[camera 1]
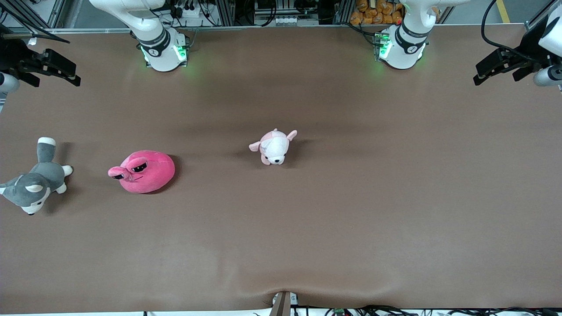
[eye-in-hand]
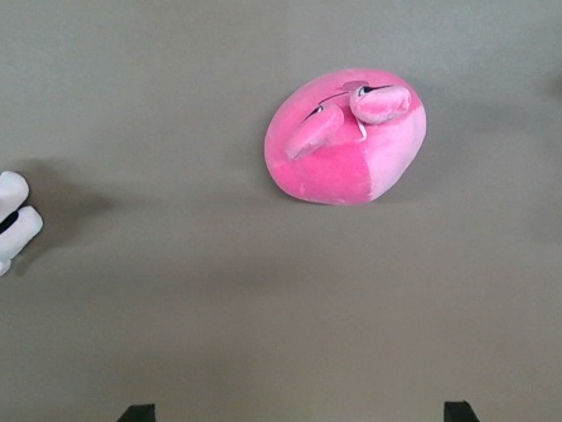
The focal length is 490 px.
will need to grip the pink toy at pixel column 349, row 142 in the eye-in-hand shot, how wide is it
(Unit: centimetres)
18.3 centimeters
